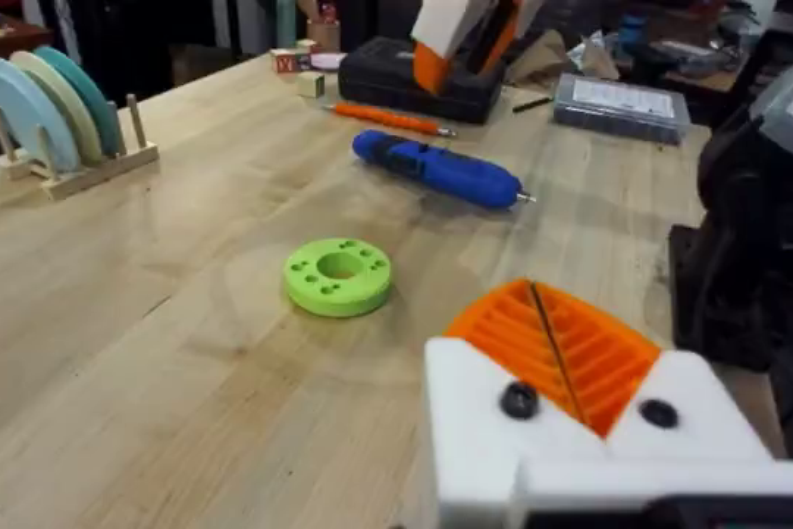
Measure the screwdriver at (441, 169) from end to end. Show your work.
Real size ≈ 22.2 cm
Endpoints: (354, 140), (535, 201)
Apparent size = sqrt((535 - 354)^2 + (201 - 140)^2) = 191 px
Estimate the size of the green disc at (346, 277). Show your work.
Real size ≈ 8.5 cm
Endpoints: (284, 277), (391, 277)
Apparent size = 391 - 284 = 107 px
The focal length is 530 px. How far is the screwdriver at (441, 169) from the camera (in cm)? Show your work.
Distance = focal length * real size / apparent size = 530 * 22.2 / 191 = 61.6 cm
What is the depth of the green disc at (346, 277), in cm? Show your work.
Distance = focal length * real size / apparent size = 530 * 8.5 / 107 = 42.1 cm
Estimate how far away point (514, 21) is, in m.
0.47
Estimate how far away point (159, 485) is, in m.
0.29
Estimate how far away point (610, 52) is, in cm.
135.5
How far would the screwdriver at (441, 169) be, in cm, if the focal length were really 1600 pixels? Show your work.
Distance = focal length * real size / apparent size = 1600 * 22.2 / 191 = 186.0 cm
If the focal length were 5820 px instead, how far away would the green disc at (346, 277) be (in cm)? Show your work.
Distance = focal length * real size / apparent size = 5820 * 8.5 / 107 = 462.3 cm
